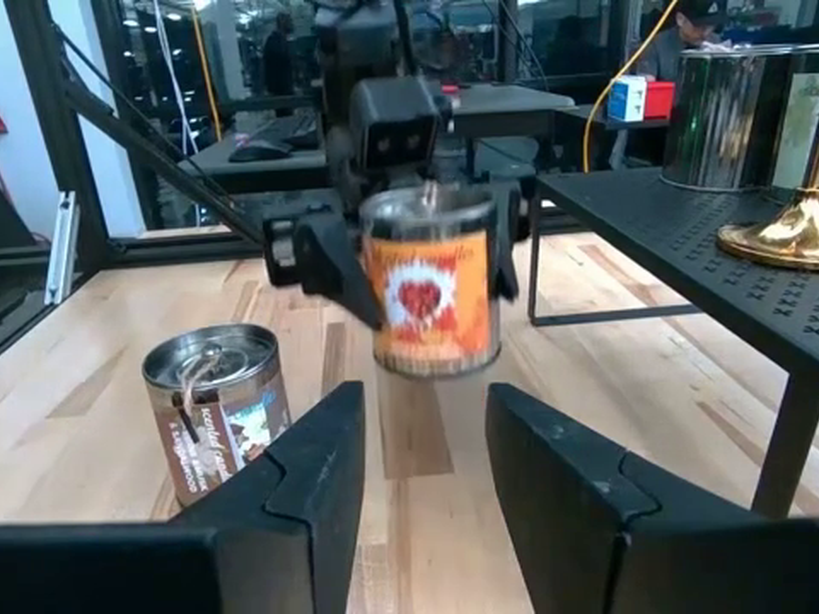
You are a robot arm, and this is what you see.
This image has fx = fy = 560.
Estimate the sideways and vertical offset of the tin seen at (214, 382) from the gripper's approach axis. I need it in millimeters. left by 94 mm and down by 81 mm
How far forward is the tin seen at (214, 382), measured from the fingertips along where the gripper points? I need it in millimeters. 159 mm
